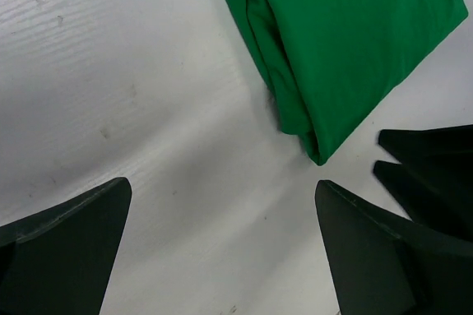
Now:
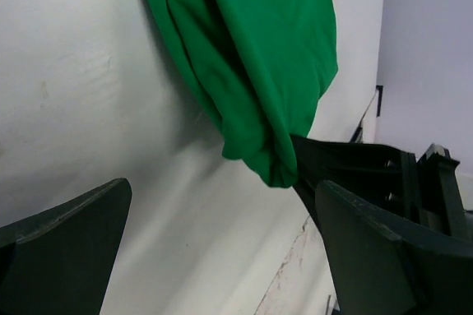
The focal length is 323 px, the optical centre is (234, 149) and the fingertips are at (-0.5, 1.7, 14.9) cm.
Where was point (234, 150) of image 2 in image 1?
[289, 127]
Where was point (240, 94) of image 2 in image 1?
[293, 84]
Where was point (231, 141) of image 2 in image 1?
[286, 121]
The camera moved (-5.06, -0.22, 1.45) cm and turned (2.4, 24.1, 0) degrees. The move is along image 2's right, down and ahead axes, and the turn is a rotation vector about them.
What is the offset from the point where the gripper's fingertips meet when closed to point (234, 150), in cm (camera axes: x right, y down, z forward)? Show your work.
Match in image 1: (289, 127)
Lens distortion: small
Corrected for the turn = (289, 127) rotated by (-2.4, -24.1, 0) degrees = (151, 140)
Shift in x = 151 − 234 = -83 px
Pixels from centre = 151 − 234 = -83 px
Depth = (focal length × move right − pixels from centre × move ahead) ÷ shift = (323 × (-5.06) − (-83) × 1.45) ÷ (-83) = (-1634.38 − (-120.35)) ÷ (-83) = -1514.03 ÷ (-83) = 18.2 cm
Right of the camera = (x − centre x) × depth ÷ focal length = (234 − 234) × 18.2 ÷ 323 = 0.0 cm
Down from the camera = (y − centre y) × depth ÷ focal length = (150 − 149) × 18.2 ÷ 323 = 0.1 cm
Offset = (right, down, depth) − fingertips = (0.0, 0.1, 18.2) − (-0.5, 1.7, 14.9) = (0.5, -1.6, 3.3) cm
Between the fingers? no
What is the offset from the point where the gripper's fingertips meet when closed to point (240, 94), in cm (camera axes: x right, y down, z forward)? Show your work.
Match in image 1: (293, 84)
Lens distortion: small
Corrected for the turn = (293, 84) rotated by (-2.4, -24.1, 0) degrees = (155, 97)
Shift in x = 155 − 240 = -85 px
Pixels from centre = 155 − 234 = -79 px
Depth = (focal length × move right − pixels from centre × move ahead) ÷ shift = (323 × (-5.06) − (-79) × 1.45) ÷ (-85) = (-1634.38 − (-114.55)) ÷ (-85) = -1519.83 ÷ (-85) = 17.9 cm
Right of the camera = (x − centre x) × depth ÷ focal length = (240 − 234) × 17.9 ÷ 323 = 0.3 cm
Down from the camera = (y − centre y) × depth ÷ focal length = (94 − 149) × 17.9 ÷ 323 = -3.0 cm
Offset = (right, down, depth) − fingertips = (0.3, -3.0, 17.9) − (-0.5, 1.7, 14.9) = (0.8, -4.7, 3.0) cm
Between the fingers? no
